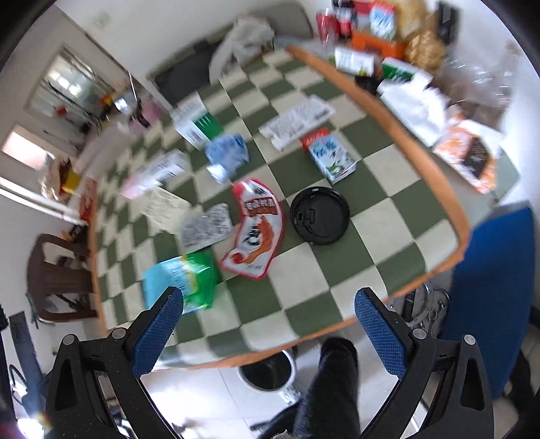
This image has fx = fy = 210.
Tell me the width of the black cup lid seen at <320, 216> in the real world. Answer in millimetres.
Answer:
92 mm
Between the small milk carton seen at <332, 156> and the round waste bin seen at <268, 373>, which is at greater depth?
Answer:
the round waste bin
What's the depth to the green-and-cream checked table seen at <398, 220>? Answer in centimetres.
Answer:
27.0 cm
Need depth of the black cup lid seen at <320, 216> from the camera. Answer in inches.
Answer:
12.0 in
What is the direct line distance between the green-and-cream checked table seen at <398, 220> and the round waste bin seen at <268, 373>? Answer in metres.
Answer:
0.891 m
